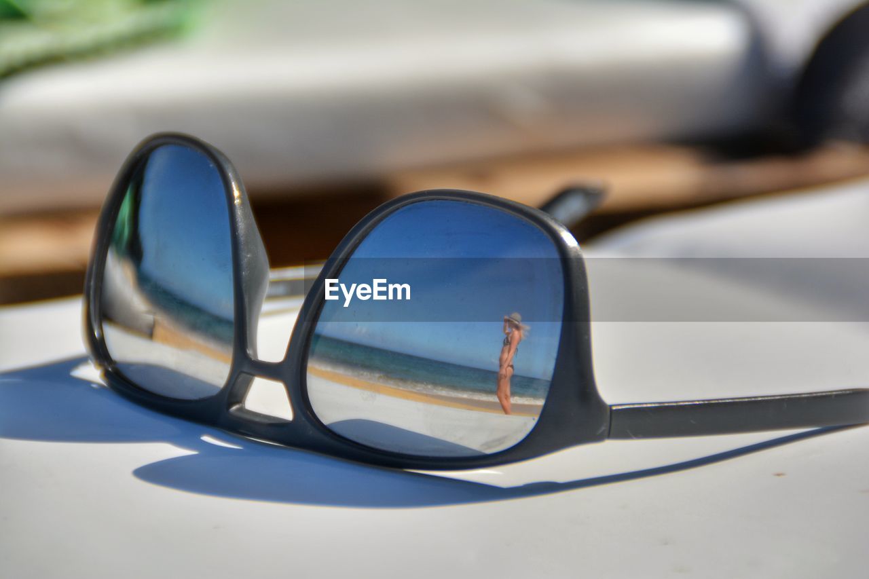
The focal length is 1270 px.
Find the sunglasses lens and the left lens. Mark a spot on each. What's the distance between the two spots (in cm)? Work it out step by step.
Sunglasses lens: pixel (170, 276), depth ≈ 24.8 cm
Left lens: pixel (440, 332), depth ≈ 22.1 cm
Offset across the image ≈ 5.3 cm
Depth offset = 24.8 − 22.1 = 2.7 cm
Straight-line distance = √(offset across the image² + depth offset²) = √(5.3² + 2.7²) = 5.9 cm
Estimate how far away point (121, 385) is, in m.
0.249
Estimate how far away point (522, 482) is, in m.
0.218
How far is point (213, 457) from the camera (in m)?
0.224
